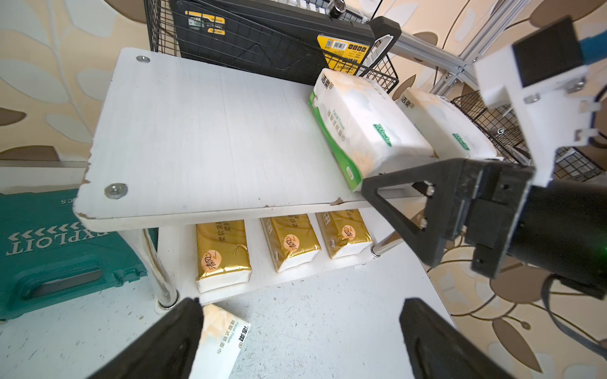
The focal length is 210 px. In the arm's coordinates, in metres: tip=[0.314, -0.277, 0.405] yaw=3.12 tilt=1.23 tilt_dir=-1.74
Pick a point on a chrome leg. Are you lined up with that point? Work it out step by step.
Chrome leg: pixel (137, 238)
Spot straight below the gripper: (221, 366)
Error right in the image ≈ -0.104 m
Error up in the image ≈ 0.059 m
Image right, in the arm's axes = (cos(yaw), sin(yaw)) = (cos(3.12), sin(3.12)) = (-1.000, 0.022)
Image up, in the arm's axes = (-sin(yaw), cos(yaw)) = (-0.022, -1.000)
Move = error right * image right + error up * image up = -0.104 * (-1.000, 0.022) + 0.059 * (-0.022, -1.000) = (0.103, -0.061) m
New position = tip + move = (0.314, -0.277) + (0.103, -0.061) = (0.417, -0.338) m
Distance to move = sqrt(0.103^2 + (-0.061)^2) = 0.120 m
Lined up (within 0.02 m)? 0.120 >= 0.02, so no
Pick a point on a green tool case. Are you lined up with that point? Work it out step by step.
Green tool case: pixel (62, 261)
Spot straight below the gripper: (221, 366)
Error right in the image ≈ -0.270 m
Error up in the image ≈ 0.118 m
Image right, in the arm's axes = (cos(yaw), sin(yaw)) = (cos(3.12), sin(3.12)) = (-1.000, 0.022)
Image up, in the arm's axes = (-sin(yaw), cos(yaw)) = (-0.022, -1.000)
Move = error right * image right + error up * image up = -0.270 * (-1.000, 0.022) + 0.118 * (-0.022, -1.000) = (0.267, -0.124) m
New position = tip + move = (0.314, -0.277) + (0.267, -0.124) = (0.581, -0.401) m
Distance to move = sqrt(0.267^2 + (-0.124)^2) = 0.294 m
Lined up (within 0.02 m)? 0.294 >= 0.02, so no
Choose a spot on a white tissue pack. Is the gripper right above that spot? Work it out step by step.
White tissue pack: pixel (376, 142)
Spot straight below the gripper: (221, 366)
Error right in the image ≈ 0.065 m
Error up in the image ≈ 0.128 m
Image right, in the arm's axes = (cos(yaw), sin(yaw)) = (cos(3.12), sin(3.12)) = (-1.000, 0.022)
Image up, in the arm's axes = (-sin(yaw), cos(yaw)) = (-0.022, -1.000)
Move = error right * image right + error up * image up = 0.065 * (-1.000, 0.022) + 0.128 * (-0.022, -1.000) = (-0.068, -0.127) m
New position = tip + move = (0.314, -0.277) + (-0.068, -0.127) = (0.246, -0.404) m
Distance to move = sqrt((-0.068)^2 + (-0.127)^2) = 0.144 m
Lined up (within 0.02 m)? 0.144 >= 0.02, so no
